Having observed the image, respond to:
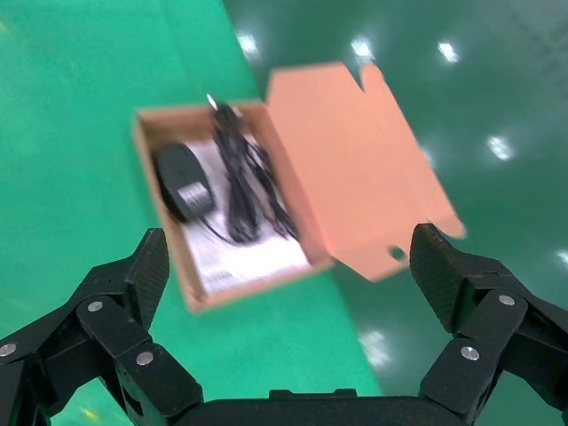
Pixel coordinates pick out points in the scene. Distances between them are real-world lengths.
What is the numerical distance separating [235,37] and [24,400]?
658 millimetres

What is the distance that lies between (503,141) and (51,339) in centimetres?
79.3

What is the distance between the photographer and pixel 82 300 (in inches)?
3.96

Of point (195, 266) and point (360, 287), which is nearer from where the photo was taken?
point (195, 266)

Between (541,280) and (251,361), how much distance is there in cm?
50.7

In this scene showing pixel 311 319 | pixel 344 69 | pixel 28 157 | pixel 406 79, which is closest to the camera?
pixel 28 157

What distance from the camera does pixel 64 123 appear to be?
45.2cm

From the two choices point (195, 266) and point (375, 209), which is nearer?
point (195, 266)

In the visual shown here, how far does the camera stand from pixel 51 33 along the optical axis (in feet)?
1.619

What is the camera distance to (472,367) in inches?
3.08

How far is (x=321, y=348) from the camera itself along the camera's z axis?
484 millimetres

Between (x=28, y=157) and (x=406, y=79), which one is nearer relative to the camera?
(x=28, y=157)

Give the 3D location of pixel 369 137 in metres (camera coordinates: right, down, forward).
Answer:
(0.126, -0.112, 0.582)

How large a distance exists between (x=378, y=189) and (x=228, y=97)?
26.1 centimetres

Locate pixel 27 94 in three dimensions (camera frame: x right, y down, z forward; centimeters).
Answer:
(-30.7, -14.2, 44.6)

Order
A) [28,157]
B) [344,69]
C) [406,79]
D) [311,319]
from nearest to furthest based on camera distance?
[28,157], [311,319], [344,69], [406,79]

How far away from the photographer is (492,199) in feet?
2.219

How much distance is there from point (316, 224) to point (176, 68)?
0.310m

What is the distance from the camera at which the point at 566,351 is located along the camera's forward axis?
0.092m

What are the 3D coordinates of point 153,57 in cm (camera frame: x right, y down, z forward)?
(-18.9, -22.5, 55.1)

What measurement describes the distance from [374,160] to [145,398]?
53.2 cm

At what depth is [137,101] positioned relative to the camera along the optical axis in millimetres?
510

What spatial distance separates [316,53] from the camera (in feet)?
2.362
